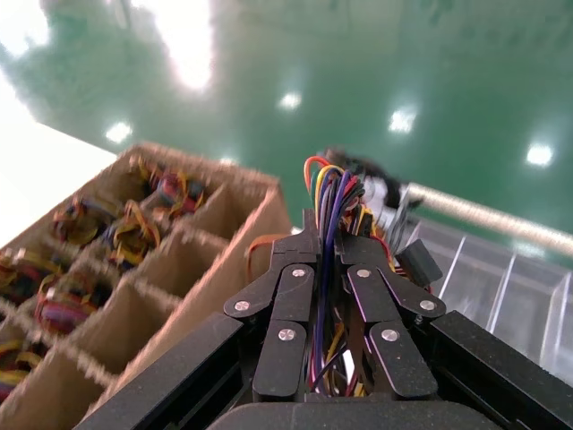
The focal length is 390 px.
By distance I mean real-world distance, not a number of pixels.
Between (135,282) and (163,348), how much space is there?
0.101 metres

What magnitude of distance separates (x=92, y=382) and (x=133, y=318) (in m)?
0.079

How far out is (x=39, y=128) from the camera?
3.836 feet

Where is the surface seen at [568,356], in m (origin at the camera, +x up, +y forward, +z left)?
(-0.188, 0.503, -0.377)

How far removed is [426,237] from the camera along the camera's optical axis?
2.159 feet

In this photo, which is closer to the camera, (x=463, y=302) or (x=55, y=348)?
(x=55, y=348)

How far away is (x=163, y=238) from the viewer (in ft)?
1.745

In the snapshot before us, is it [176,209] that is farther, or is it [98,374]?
[176,209]

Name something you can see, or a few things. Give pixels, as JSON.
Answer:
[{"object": "wires", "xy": [328, 189]}]

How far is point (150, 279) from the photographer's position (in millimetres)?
482

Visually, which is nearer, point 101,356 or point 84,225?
point 101,356

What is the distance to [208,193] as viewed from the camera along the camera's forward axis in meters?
0.591

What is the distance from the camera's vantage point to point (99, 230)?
0.569m

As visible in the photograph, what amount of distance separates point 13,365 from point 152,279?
0.166 metres

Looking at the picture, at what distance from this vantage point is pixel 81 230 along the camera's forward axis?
0.550 meters

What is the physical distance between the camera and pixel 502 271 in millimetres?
605

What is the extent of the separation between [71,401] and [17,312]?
4.54 inches

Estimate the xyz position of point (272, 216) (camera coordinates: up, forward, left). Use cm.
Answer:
(-0.2, 51.9, 1.8)
